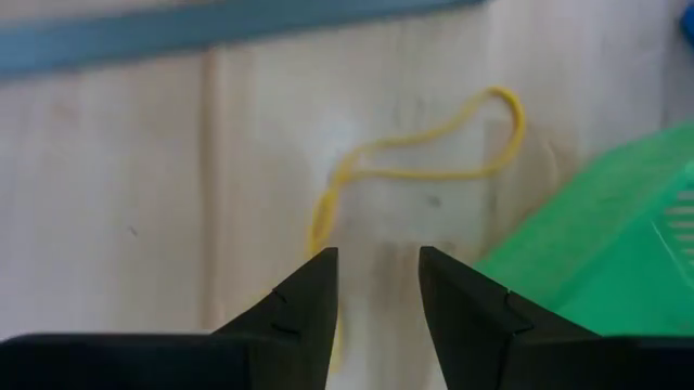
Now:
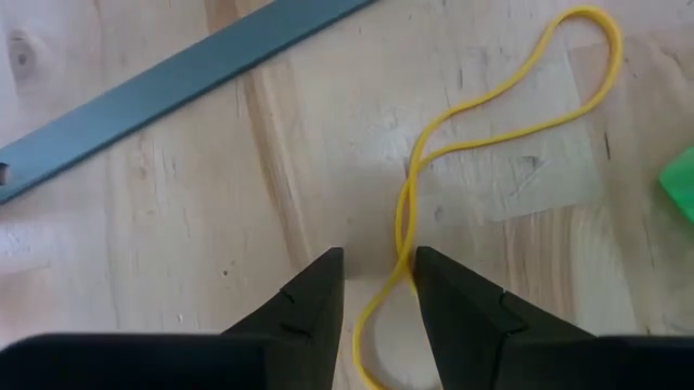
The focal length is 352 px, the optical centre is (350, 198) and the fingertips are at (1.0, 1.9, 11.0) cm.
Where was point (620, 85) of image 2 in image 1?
[514, 161]
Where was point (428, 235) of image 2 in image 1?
[337, 240]
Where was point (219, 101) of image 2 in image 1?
[175, 65]
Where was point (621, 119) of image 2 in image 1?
[508, 187]
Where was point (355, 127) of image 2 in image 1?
[296, 130]
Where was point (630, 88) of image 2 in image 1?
[520, 164]
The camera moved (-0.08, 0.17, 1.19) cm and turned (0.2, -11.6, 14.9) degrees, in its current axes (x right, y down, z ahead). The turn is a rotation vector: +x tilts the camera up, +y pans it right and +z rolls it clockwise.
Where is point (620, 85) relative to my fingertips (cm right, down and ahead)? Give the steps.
In image 1: (514, 161)
Lens distortion: small
Corrected for the turn = (514, 161) rotated by (-0.2, 11.6, -14.9) degrees = (592, 102)
Disparity in x = 592 - 620 = -28 px
Pixels from centre = 592 - 350 = 242 px
Depth = (focal length * move right - pixels from centre * move ahead) / disparity = (352 * (-0.08) - 242 * 1.19) / (-28) = (-28.16 - 287.98) / (-28) = -316.14 / (-28) = 11.3 cm
Right of the camera ~ 8.8 cm
Down from the camera ~ -3.7 cm
Offset = (right, down, depth) - fingertips = (8.8, -3.7, 11.3) - (1.0, 1.9, 11.0) = (7.8, -5.6, 0.3) cm
Between the fingers? no
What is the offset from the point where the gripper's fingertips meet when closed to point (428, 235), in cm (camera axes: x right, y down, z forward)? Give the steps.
In image 1: (337, 240)
Lens distortion: small
Corrected for the turn = (337, 240) rotated by (-0.2, 11.6, -14.9) degrees = (420, 235)
Disparity in x = 420 - 428 = -8 px, too small to triangulate
Depth ~ 11.0 cm
Right of the camera = (x - centre x) * depth / focal length = (428 - 350) * 11.0 / 352 = 2.4 cm
Down from the camera = (y - centre y) * depth / focal length = (235 - 198) * 11.0 / 352 = 1.2 cm
Offset = (right, down, depth) - fingertips = (2.4, 1.2, 11.0) - (1.0, 1.9, 11.0) = (1.4, -0.7, 0.0) cm
Between the fingers? yes
